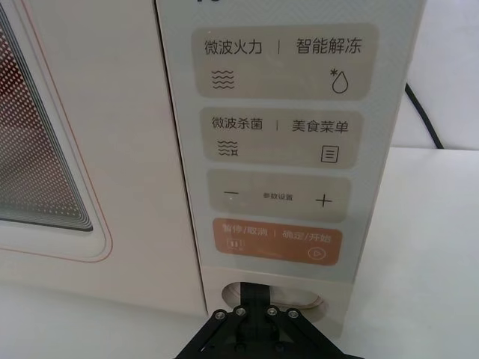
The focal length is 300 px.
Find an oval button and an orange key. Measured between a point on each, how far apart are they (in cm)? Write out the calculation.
Oval button: at (307, 297), depth ≈ 15.8 cm
Orange key: at (272, 241), depth ≈ 13.9 cm
Difference across the image ≈ 4.0 cm
Depth difference = 15.8 - 13.9 = 1.9 cm
Distance = √(difference across the image² + depth difference²) = √(4.0² + 1.9²) = 4.4 cm
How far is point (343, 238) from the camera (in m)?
0.129
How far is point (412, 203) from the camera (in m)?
0.302
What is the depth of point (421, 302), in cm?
20.8
